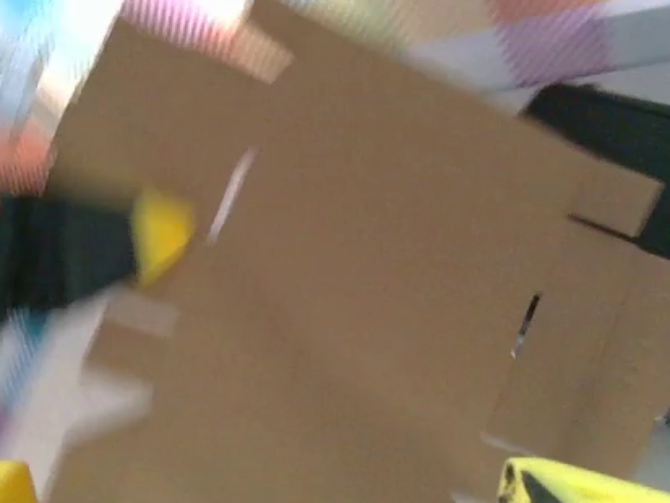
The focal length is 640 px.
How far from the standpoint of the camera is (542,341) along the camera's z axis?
1.196 ft

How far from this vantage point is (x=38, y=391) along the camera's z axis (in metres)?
0.743

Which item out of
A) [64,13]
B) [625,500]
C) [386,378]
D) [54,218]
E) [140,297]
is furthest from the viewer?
[64,13]

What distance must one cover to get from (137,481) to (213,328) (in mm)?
81

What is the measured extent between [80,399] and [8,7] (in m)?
0.472

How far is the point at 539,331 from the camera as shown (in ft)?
1.195

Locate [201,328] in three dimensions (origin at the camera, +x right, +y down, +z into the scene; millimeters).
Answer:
(-65, 37, 304)

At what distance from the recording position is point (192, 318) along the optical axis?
30.2cm

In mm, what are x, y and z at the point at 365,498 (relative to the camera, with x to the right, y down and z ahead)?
(16, 132, 345)

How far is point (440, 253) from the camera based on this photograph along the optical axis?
34.5cm

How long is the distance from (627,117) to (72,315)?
426 mm

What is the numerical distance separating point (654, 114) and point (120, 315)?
1.348ft

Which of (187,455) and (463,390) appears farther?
(463,390)

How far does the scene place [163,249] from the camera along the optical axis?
286 mm

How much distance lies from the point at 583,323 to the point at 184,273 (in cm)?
21.8

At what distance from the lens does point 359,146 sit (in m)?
0.325

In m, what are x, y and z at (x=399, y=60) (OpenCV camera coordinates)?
(0.032, -0.096, 0.326)

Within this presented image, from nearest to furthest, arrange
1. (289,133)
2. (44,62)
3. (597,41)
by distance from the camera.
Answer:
(289,133) → (597,41) → (44,62)

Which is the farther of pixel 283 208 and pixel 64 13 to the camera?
pixel 64 13

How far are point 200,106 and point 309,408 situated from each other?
161mm

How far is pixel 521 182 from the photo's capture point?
1.157 ft

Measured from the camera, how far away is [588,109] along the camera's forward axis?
0.522 metres

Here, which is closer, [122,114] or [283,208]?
[122,114]
